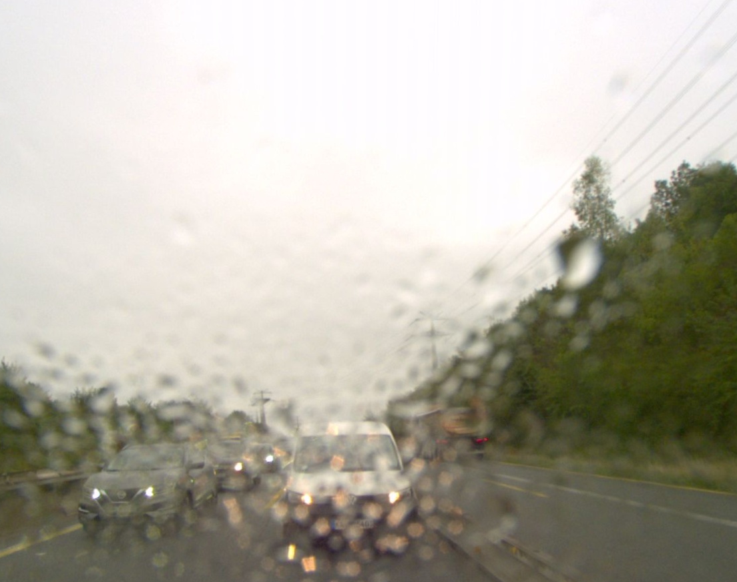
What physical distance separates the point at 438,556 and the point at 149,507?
471cm

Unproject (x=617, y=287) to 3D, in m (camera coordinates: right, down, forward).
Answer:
(16.12, 0.14, 42.38)

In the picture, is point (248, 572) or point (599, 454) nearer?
point (248, 572)

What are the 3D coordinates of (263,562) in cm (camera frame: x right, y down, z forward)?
(-143, 362, 754)

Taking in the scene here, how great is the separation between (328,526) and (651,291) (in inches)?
1061

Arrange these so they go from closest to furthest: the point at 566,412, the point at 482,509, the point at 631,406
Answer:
the point at 482,509 → the point at 631,406 → the point at 566,412

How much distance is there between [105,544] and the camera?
30.5 ft

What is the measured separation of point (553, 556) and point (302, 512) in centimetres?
338

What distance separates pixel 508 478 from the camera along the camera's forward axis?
67.5 ft

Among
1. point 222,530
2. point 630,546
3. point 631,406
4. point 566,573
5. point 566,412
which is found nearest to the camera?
point 566,573

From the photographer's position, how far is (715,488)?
14622mm

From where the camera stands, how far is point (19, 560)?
8012 millimetres

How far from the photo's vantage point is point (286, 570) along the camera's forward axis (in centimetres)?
701

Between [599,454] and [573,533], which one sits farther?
[599,454]

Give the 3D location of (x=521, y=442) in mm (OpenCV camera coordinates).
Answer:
(9683, 9704, 38615)

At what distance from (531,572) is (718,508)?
350 inches

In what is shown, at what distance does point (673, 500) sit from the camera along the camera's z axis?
514 inches

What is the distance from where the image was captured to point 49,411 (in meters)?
70.7

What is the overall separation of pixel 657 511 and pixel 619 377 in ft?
60.0

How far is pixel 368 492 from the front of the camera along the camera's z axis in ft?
24.5

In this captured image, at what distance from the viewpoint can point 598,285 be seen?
1660 inches

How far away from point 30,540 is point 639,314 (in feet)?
104

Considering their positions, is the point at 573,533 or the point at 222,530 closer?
the point at 573,533
